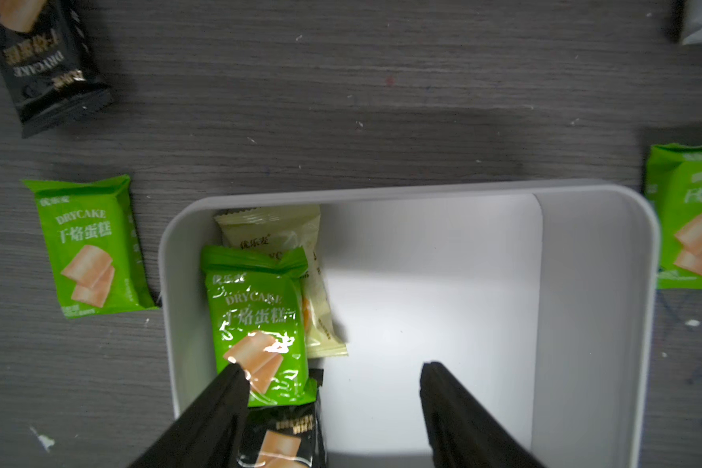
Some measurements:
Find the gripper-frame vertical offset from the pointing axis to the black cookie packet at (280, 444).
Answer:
Down 0.062 meters
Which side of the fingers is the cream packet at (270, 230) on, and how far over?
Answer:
Left 0.028 meters
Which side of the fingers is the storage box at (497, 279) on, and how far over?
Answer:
Right 0.099 meters
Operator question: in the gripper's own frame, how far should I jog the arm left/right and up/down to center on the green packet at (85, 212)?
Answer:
Left 0.131 meters, up 0.031 meters
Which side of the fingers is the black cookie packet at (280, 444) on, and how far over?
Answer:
Left 0.023 meters
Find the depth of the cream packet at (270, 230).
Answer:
0.136 meters
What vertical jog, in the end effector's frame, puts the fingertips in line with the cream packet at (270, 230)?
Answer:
Up 0.027 meters
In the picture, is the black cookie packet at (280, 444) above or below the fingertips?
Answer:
Below
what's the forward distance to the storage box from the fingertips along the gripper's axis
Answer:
0.063 meters
